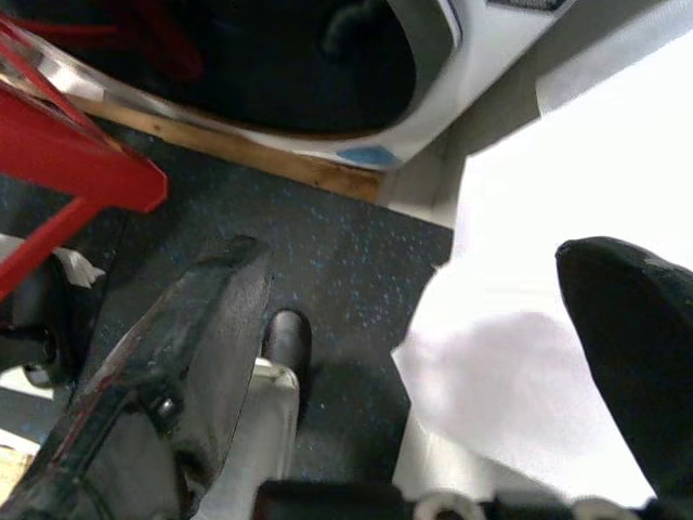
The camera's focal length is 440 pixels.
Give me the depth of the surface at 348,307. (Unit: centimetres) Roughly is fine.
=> 63 cm
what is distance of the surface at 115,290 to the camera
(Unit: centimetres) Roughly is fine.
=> 60 cm
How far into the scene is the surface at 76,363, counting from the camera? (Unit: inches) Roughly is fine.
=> 23 in
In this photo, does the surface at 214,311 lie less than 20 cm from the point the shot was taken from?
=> yes
